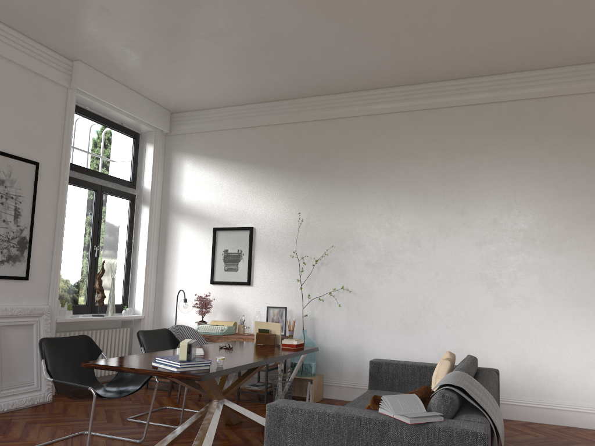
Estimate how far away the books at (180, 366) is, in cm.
363.3
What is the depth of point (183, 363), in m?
3.630
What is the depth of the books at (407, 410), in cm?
281.5
